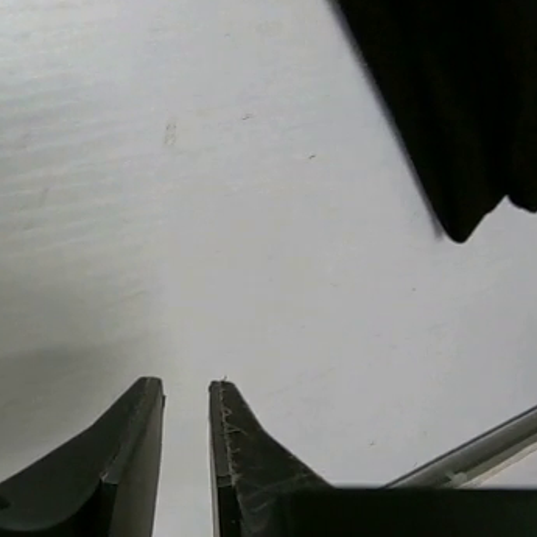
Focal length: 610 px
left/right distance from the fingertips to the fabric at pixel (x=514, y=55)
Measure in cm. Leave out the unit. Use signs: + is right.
11.4
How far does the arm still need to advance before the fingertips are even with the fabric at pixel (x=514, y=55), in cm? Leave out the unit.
13.0
